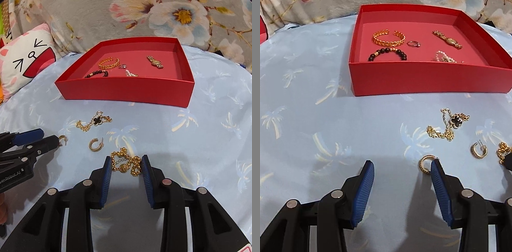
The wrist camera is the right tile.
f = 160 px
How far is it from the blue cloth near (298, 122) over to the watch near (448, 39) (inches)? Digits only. 11.6
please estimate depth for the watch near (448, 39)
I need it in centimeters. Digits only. 26.3
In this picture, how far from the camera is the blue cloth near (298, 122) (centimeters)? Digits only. 16.1
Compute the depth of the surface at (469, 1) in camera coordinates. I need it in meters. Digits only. 0.325
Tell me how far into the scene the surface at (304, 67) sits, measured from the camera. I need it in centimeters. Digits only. 23.3
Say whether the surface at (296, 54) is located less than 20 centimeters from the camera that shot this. no
